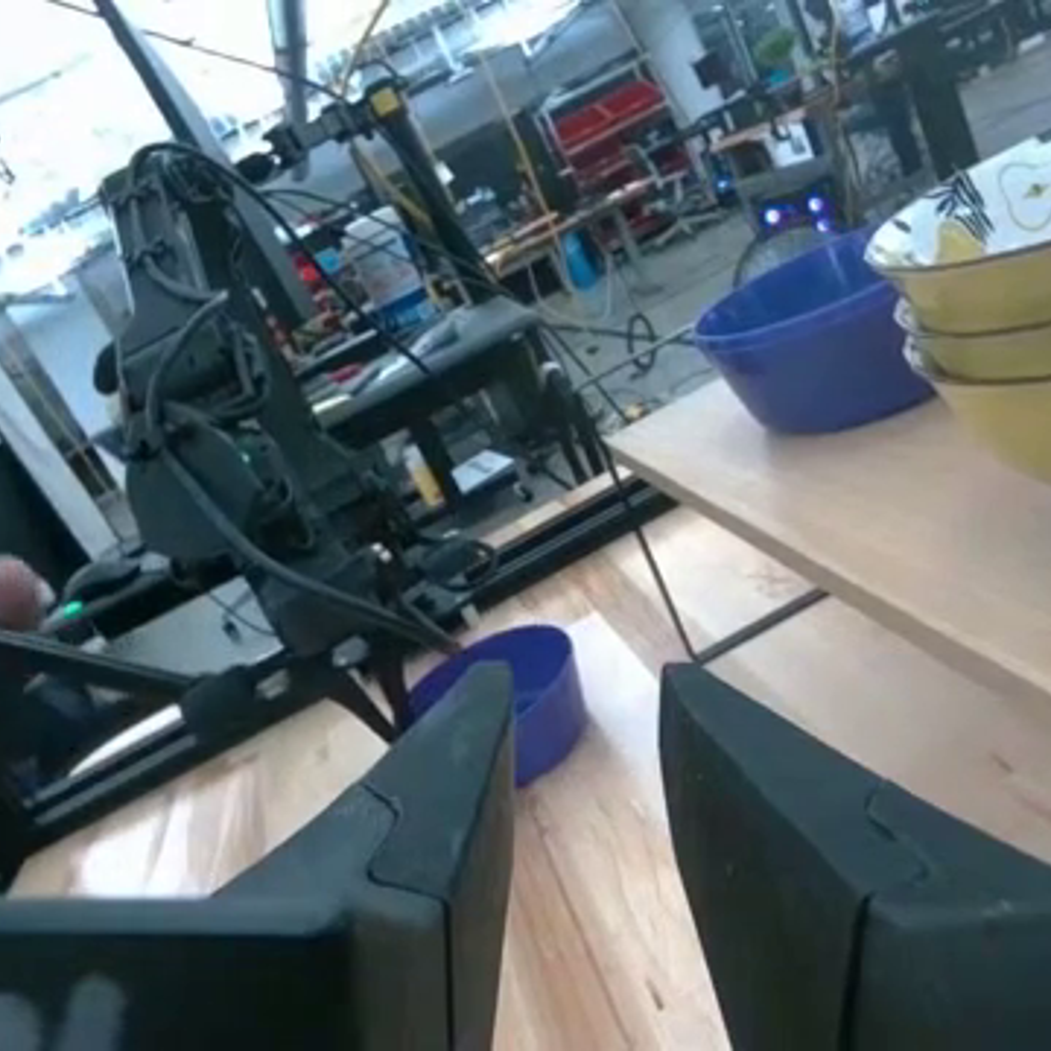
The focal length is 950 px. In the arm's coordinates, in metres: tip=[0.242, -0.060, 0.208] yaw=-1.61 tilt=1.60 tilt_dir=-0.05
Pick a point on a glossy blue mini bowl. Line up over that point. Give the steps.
Glossy blue mini bowl: at (798, 337)
Going straight down, the gripper lands: below the picture
Gap right in the picture ≈ 0.097 m
Gap up in the picture ≈ 0.259 m
Picture right, in the arm's axes = (cos(yaw), sin(yaw)) = (cos(-1.61), sin(-1.61)) = (-0.039, -0.999)
Picture up, in the arm's axes = (-sin(yaw), cos(yaw)) = (0.999, -0.039)
Move = gap right × picture right + gap up × picture up = 0.097 × (-0.039, -0.999) + 0.259 × (0.999, -0.039) = (0.255, -0.107) m
Goal = tip + move = (0.242, -0.060) + (0.255, -0.107) = (0.497, -0.167) m
Length of the move = √(0.255² + (-0.107)²) = 0.277 m
Lined up before moving (within 0.02 m)? 0.277 ≥ 0.02, so no
